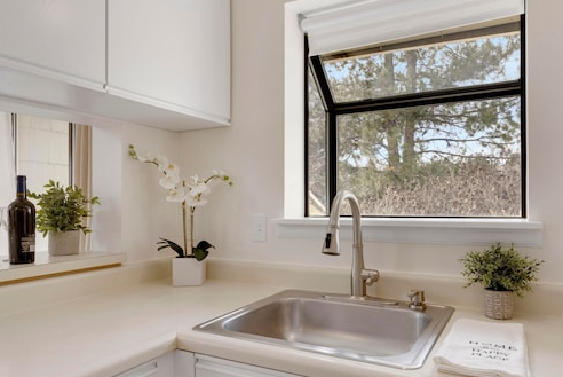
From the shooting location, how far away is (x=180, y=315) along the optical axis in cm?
121

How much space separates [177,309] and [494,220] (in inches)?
43.1

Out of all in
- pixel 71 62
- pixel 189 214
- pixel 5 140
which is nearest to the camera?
pixel 71 62

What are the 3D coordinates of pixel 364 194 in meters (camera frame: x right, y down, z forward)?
(0.36, 0.03, 1.71)

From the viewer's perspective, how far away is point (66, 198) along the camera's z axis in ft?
5.21

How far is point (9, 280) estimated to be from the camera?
129 cm

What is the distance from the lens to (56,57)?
3.67ft

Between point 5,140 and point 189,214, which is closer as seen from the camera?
point 189,214

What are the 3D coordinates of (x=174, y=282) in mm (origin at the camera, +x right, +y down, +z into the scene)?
(-435, 385, 1640)

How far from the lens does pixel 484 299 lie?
115 cm

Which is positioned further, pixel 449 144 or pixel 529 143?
pixel 449 144

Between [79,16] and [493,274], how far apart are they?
1.40m

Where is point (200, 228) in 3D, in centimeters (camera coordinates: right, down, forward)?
(-37, 19, 187)

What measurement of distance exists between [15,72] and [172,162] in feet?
2.91

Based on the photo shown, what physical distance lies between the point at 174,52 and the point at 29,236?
32.4 inches

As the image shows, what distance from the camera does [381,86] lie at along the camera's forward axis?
173 centimetres

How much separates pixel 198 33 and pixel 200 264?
3.04ft

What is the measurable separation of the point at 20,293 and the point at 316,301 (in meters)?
0.95

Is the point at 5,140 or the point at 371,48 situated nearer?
the point at 371,48

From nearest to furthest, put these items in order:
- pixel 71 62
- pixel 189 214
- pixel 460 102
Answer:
pixel 71 62 → pixel 460 102 → pixel 189 214

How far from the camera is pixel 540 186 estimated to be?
3.94ft

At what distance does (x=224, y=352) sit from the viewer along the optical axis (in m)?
0.96

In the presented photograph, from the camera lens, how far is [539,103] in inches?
47.8
